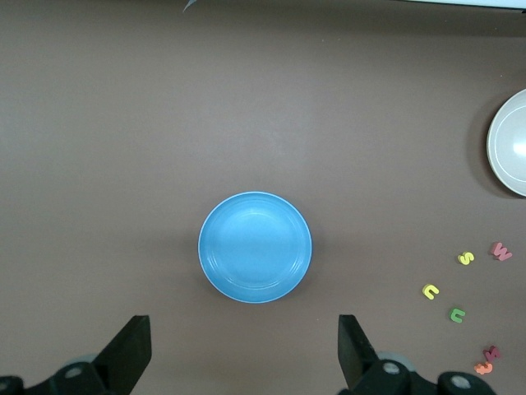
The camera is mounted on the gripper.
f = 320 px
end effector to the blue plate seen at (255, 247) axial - 16 in
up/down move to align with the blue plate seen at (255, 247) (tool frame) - down: 2 in
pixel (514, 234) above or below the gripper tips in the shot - above
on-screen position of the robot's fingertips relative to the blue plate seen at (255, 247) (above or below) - below
